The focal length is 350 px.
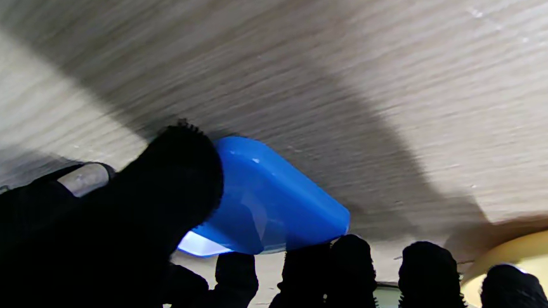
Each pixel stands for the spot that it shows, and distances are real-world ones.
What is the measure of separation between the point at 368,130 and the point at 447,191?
0.141 feet

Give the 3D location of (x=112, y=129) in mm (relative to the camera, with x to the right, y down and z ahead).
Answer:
(-54, -8, 128)

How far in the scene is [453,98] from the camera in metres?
0.086

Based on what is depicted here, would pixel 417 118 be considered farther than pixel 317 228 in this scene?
No

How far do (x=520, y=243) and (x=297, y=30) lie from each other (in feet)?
0.383

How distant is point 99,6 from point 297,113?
5.5 cm

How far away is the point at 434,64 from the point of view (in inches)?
3.14

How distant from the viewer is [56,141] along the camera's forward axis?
14.2 cm

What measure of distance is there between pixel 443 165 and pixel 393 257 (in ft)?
0.270

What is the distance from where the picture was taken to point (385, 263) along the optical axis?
18.1 centimetres

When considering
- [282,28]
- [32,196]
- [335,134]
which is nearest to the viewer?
[282,28]

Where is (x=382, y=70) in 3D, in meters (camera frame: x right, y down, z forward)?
(0.027, -0.021, 0.084)

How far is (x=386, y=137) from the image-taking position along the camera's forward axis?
10.3 centimetres

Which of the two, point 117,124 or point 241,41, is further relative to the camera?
point 117,124

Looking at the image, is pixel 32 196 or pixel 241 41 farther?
pixel 32 196

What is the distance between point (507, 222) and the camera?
12.7 centimetres

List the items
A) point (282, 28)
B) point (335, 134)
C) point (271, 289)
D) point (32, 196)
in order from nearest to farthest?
point (282, 28) < point (335, 134) < point (32, 196) < point (271, 289)

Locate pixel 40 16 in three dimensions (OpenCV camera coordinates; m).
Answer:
(-0.057, -0.034, 0.096)

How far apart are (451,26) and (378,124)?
0.034 meters

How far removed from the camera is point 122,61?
101 mm

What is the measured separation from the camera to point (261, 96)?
0.330 ft

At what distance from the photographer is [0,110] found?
5.20 inches
